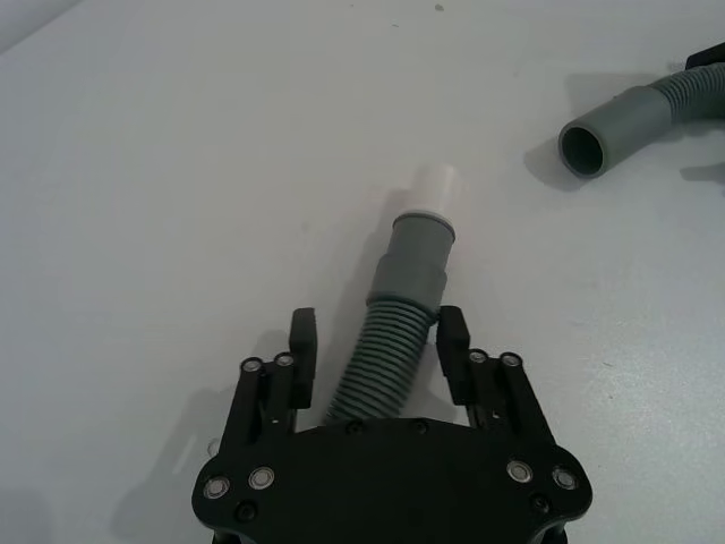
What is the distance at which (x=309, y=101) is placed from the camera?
0.229 m

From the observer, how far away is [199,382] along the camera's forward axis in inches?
6.90

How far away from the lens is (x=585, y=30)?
10.94 inches

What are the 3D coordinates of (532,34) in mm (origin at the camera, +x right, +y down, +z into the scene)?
(104, -145, 268)

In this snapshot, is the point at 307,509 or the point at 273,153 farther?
the point at 273,153

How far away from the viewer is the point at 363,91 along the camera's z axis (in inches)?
9.19

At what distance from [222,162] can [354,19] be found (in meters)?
0.118

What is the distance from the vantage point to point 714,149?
24.2 cm

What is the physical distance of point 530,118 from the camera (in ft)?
0.761

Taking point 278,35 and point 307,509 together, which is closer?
point 307,509

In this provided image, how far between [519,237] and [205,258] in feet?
0.454

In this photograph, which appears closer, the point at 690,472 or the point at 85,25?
the point at 690,472

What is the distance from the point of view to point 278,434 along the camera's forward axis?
0.114m

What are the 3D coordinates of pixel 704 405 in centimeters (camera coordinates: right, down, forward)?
(13.3, 5.1, 17.2)

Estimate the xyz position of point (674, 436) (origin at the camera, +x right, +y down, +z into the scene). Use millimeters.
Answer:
(117, 61, 164)

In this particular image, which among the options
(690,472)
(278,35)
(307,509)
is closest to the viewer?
(307,509)

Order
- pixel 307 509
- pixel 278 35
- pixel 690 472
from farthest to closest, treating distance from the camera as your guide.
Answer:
pixel 278 35, pixel 690 472, pixel 307 509

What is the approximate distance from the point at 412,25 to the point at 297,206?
0.137 m

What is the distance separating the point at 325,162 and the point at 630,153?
0.141 meters

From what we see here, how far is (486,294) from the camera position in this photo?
18.1 centimetres

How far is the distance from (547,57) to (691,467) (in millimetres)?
221

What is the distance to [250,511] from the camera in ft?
0.296

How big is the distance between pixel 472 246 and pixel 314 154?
0.088 metres
